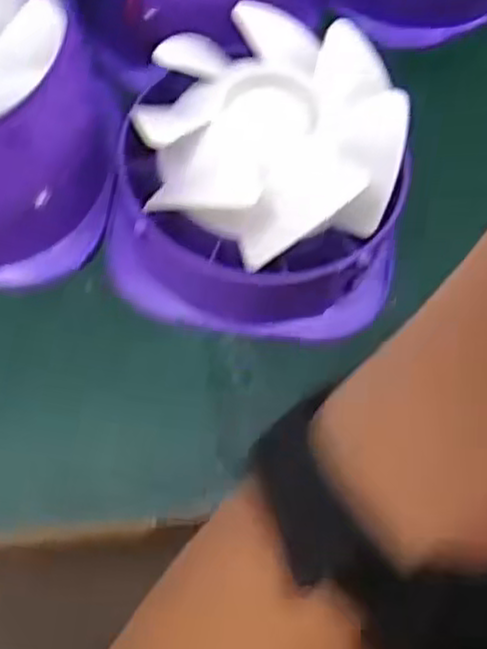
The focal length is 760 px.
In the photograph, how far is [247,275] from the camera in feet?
1.022

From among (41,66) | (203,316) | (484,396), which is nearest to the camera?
(484,396)

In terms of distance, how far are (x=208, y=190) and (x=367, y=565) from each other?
0.571 feet

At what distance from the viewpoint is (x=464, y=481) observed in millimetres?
173

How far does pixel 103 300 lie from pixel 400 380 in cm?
21.7

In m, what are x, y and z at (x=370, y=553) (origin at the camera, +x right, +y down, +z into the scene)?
(0.027, 0.050, 0.179)

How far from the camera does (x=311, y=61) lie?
331mm

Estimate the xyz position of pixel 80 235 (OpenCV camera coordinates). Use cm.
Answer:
(-7.7, -4.2, 35.4)

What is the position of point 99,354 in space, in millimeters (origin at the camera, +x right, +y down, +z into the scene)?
(-72, 15, 380)

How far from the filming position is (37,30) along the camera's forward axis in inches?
12.01

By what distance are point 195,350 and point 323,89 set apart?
0.143 m

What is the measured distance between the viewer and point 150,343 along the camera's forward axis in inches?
14.89

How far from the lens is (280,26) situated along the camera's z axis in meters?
0.328

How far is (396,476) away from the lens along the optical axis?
0.181 m

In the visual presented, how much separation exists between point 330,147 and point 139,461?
18.3 centimetres

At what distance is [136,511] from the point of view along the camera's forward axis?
0.386 m

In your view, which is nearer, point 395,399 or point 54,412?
point 395,399

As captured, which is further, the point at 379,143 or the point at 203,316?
the point at 203,316

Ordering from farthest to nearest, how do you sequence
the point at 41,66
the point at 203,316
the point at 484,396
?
the point at 203,316, the point at 41,66, the point at 484,396

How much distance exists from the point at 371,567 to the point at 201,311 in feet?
0.608

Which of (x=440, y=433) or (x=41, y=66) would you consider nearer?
(x=440, y=433)

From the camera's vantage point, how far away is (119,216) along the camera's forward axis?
0.336 metres

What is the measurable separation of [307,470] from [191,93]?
0.185 metres
